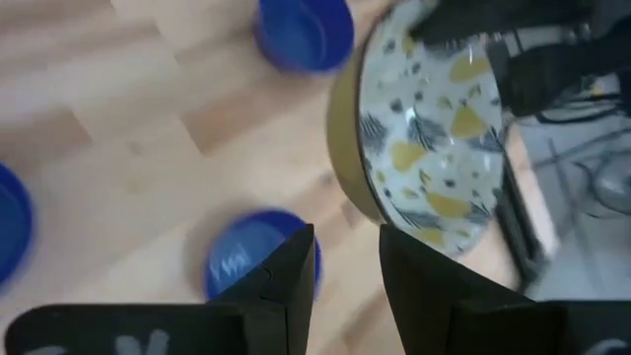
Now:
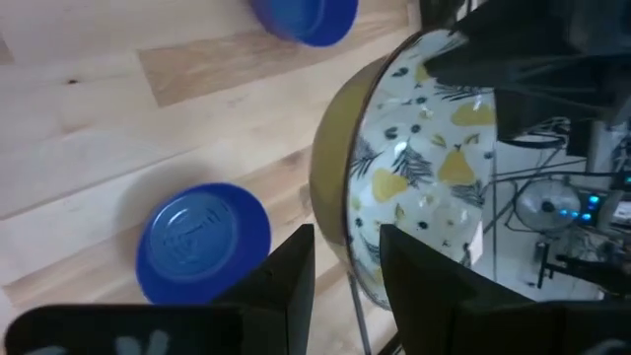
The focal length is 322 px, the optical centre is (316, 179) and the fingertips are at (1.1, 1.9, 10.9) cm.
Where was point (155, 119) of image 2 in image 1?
[203, 168]
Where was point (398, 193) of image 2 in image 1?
[419, 160]
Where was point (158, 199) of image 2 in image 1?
[214, 235]
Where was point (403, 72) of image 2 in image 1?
[391, 47]
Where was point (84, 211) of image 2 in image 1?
[155, 258]
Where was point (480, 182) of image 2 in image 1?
[494, 128]
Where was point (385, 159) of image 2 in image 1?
[398, 131]
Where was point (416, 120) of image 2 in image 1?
[417, 88]
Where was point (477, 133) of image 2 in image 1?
[477, 83]
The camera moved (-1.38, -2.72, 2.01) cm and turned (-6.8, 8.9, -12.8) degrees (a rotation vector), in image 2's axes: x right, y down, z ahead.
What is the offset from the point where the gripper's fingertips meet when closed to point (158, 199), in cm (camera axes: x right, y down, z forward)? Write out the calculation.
Match in image 1: (214, 235)
Lens distortion: small
Corrected for the turn = (214, 235) rotated by (6.8, -8.9, 12.8) degrees = (151, 168)
Parallax in y = 168 - 199 = -31 px
Pixels from centre = 168 - 179 = -11 px
Depth = (focal length * move down - pixels from centre * move ahead) / parallax = (322 * (-2.72) - (-11) * 2.01) / (-31) = (-875.84 - (-22.11)) / (-31) = -853.73 / (-31) = 27.5 cm
Right of the camera = (x - centre x) * depth / focal length = (158 - 316) * 27.5 / 322 = -13.5 cm
Down from the camera = (y - centre y) * depth / focal length = (199 - 179) * 27.5 / 322 = 1.7 cm
Offset = (right, down, depth) - fingertips = (-13.5, 1.7, 27.5) - (1.1, 1.9, 10.9) = (-14.6, -0.2, 16.6) cm
Is that point where the fingertips would close? no
